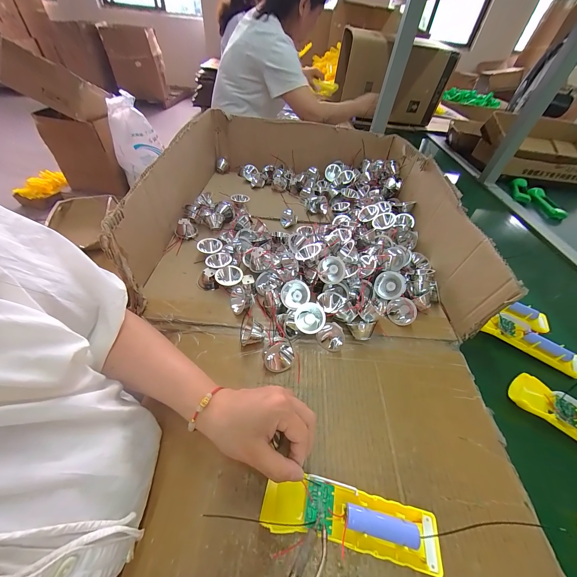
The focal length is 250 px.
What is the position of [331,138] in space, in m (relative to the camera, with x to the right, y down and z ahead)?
(0.103, -0.359, 0.587)

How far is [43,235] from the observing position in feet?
0.724

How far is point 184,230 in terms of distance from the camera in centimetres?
45.2

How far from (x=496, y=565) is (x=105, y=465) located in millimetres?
345

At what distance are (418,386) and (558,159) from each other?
2.579ft

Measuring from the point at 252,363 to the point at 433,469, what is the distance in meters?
0.240

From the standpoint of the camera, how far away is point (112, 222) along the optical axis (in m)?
0.297

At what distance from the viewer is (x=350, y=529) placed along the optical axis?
218 millimetres

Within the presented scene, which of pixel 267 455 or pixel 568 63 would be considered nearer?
pixel 267 455

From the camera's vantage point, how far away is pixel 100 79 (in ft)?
4.457

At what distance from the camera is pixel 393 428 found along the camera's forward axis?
29.4cm

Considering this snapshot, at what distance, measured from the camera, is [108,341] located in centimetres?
25.7

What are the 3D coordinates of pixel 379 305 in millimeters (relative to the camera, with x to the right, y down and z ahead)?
(145, 26, 388)

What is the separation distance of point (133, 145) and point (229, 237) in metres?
1.039

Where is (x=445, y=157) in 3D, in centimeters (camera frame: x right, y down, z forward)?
(55.0, -45.8, 85.9)

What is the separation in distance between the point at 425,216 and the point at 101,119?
4.096 ft

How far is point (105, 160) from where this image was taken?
43.79 inches

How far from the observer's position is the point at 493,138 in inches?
27.79

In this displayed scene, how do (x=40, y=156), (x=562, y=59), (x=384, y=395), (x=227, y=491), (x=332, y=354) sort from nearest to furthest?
(x=227, y=491), (x=384, y=395), (x=332, y=354), (x=562, y=59), (x=40, y=156)

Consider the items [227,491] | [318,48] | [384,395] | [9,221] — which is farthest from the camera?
[318,48]

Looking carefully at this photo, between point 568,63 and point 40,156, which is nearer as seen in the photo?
point 568,63

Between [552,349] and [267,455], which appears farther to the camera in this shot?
[552,349]

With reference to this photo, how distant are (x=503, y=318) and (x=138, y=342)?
0.518 m
